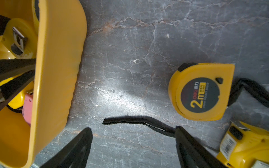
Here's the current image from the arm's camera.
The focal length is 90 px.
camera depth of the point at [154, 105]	0.136m
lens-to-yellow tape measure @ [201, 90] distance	0.094m
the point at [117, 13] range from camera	0.120m
